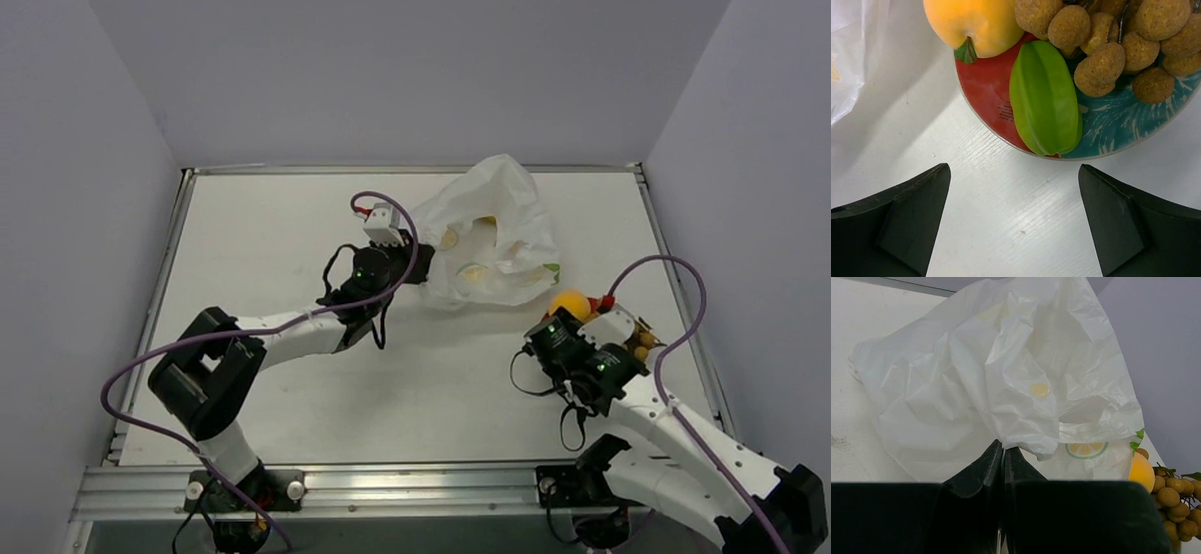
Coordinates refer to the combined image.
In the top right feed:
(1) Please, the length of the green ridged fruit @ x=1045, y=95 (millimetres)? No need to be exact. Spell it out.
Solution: Eighty-four millimetres.
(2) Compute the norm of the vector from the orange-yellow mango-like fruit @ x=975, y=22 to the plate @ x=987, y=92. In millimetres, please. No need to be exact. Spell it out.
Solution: Seventy-two millimetres.
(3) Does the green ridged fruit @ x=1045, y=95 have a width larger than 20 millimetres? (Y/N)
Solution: Y.
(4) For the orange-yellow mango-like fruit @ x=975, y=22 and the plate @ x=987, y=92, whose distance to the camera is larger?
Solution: The plate.
